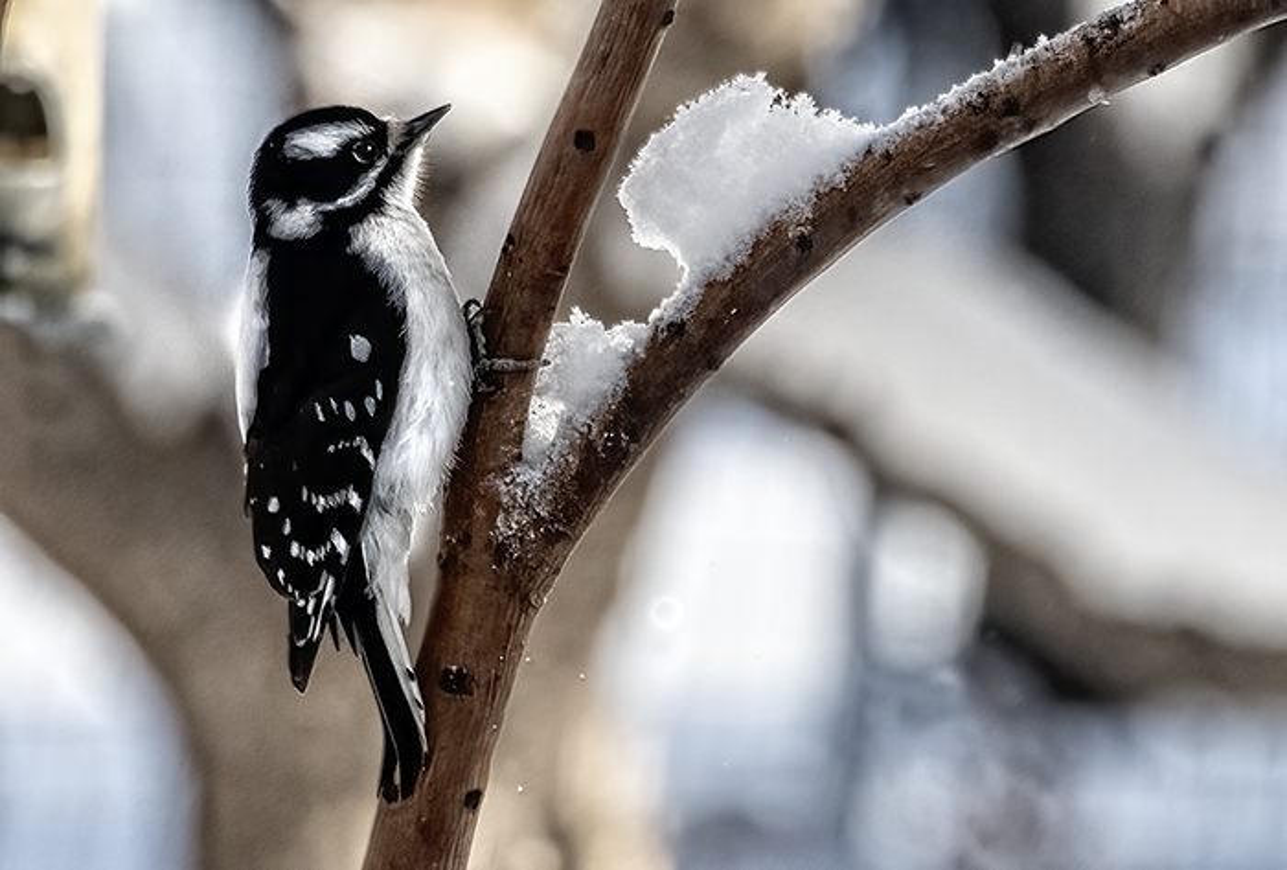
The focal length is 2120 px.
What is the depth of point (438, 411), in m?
0.457
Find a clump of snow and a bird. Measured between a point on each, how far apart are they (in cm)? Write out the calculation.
Clump of snow: at (734, 171), depth ≈ 44.3 cm
Bird: at (346, 398), depth ≈ 47.7 cm
Gap across the image ≈ 9.8 cm
Depth gap = 47.7 − 44.3 = 3.4 cm
Total distance = √(gap across the image² + depth gap²) = √(9.8² + 3.4²) = 10.4 cm
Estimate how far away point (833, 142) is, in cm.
44.1
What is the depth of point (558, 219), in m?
0.437
